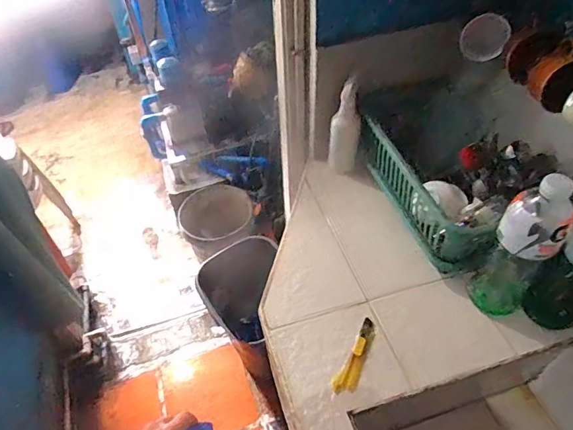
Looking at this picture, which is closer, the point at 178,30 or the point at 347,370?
the point at 347,370

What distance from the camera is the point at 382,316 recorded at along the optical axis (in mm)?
829

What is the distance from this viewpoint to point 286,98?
1060 mm

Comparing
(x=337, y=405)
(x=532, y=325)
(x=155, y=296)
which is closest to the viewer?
(x=337, y=405)

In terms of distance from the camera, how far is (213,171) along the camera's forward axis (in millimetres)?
1954

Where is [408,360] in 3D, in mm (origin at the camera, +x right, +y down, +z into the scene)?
(216, 258, 787)

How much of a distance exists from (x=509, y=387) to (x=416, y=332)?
11.68 inches

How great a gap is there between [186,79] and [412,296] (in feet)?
4.539

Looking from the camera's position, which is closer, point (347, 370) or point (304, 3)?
point (347, 370)

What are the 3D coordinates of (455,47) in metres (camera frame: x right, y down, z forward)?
(0.324, -0.322, 0.857)

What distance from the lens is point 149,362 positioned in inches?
62.62

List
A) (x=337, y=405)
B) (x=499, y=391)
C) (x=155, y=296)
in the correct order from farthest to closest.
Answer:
1. (x=155, y=296)
2. (x=499, y=391)
3. (x=337, y=405)

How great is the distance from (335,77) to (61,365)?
1273 mm

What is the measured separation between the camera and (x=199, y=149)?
75.89 inches

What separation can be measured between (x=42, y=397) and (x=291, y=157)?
1069 millimetres

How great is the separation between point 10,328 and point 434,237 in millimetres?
1195

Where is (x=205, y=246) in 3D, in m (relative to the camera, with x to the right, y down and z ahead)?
(-0.333, 0.129, 1.773)

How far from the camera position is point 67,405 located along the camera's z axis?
140.9 centimetres

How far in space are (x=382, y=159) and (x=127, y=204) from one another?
163.8 cm

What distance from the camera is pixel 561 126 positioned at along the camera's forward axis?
28.04 inches

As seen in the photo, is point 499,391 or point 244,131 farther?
point 244,131

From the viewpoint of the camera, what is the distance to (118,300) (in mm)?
1861

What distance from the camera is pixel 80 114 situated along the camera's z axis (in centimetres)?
260.8
